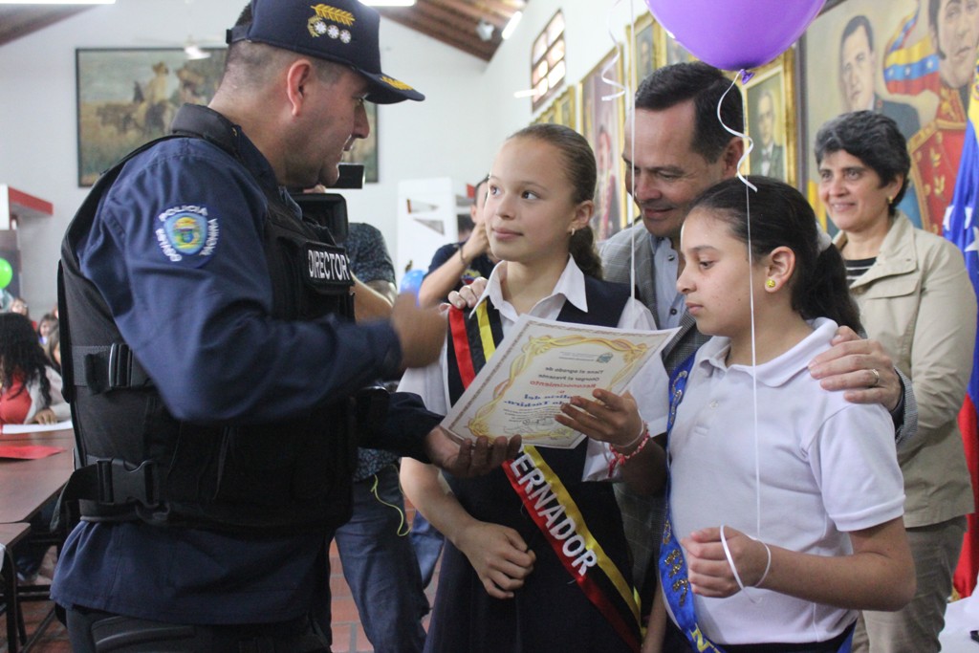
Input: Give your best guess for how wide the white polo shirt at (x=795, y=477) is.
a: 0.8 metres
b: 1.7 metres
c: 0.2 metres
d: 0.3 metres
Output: d
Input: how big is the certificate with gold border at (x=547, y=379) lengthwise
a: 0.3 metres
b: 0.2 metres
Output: a
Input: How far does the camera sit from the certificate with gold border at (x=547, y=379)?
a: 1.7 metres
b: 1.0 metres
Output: a
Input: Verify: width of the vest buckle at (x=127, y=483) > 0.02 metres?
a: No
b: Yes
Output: b
